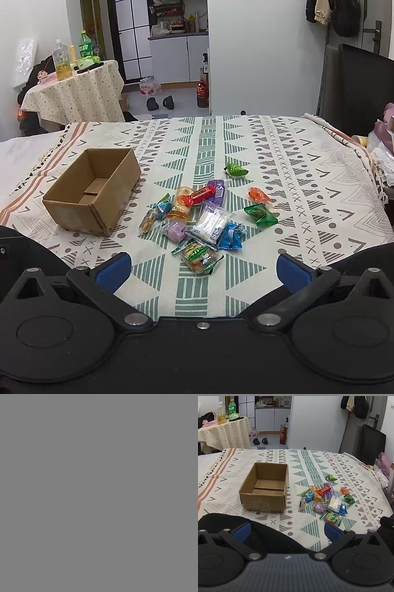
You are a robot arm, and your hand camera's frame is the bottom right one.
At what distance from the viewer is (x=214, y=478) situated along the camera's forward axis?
534mm

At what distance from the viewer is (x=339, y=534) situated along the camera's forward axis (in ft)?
0.319

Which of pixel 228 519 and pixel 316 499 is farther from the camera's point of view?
pixel 316 499

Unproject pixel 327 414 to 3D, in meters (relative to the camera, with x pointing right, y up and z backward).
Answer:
(0.525, 1.263, -1.416)

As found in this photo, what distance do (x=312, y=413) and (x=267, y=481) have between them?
1.528m

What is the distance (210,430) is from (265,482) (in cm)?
78.6

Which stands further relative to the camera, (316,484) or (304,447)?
(304,447)

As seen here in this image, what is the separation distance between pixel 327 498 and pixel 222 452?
0.841 meters

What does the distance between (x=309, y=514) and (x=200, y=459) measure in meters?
1.011

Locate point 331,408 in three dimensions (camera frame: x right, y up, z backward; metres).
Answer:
(0.587, 1.354, -1.328)

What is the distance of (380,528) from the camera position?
268 millimetres

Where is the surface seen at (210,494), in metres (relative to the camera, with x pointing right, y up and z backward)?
(-0.428, 0.001, -0.443)

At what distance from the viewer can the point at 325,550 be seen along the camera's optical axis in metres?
0.066

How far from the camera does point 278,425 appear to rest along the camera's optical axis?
8.190 ft

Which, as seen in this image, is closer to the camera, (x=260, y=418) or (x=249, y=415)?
(x=260, y=418)

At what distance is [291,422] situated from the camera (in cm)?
149.7

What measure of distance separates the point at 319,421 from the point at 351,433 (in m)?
0.554

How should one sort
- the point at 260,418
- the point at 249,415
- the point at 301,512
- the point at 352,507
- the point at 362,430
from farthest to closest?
the point at 249,415 → the point at 260,418 → the point at 362,430 → the point at 352,507 → the point at 301,512

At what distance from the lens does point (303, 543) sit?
0.358m

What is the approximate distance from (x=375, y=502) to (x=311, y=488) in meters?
0.392

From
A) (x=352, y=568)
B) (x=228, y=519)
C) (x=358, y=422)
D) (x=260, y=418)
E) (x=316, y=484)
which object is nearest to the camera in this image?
(x=352, y=568)

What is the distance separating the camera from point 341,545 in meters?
0.070

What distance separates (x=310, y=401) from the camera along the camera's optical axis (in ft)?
4.105
